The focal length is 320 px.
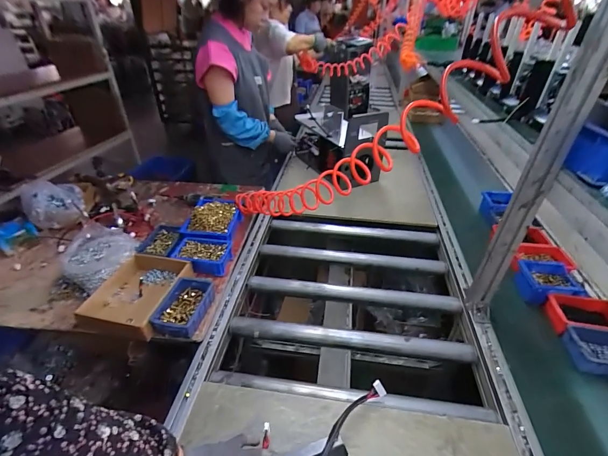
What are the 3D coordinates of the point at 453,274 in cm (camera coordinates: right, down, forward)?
(45.8, 14.2, 97.2)

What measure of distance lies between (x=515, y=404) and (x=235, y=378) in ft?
1.878

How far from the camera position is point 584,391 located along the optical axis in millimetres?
656

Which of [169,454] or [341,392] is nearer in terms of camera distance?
[169,454]

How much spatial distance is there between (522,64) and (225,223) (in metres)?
0.929

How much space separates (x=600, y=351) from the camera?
0.723 m

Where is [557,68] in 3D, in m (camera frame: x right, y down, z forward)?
(0.579, -0.364, 0.726)

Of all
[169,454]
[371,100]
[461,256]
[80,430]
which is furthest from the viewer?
[371,100]

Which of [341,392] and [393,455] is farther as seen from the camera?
[341,392]

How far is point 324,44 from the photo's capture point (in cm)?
180.7

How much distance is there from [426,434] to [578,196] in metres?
0.500

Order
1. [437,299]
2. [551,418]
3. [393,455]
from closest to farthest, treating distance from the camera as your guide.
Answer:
[393,455], [551,418], [437,299]

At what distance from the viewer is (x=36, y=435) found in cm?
32.2

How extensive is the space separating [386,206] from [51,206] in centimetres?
124.3

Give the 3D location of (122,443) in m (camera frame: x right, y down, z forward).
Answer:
(-0.221, 0.263, 0.387)

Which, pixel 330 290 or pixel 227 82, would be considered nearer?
pixel 330 290

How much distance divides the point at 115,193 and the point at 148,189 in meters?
0.121

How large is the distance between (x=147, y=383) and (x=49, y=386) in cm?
91.9

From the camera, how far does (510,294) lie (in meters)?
0.804

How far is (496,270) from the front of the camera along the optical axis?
0.740 m

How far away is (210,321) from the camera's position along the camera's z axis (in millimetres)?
770

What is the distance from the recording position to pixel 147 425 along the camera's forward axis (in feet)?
1.430

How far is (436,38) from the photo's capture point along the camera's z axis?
2.124 meters
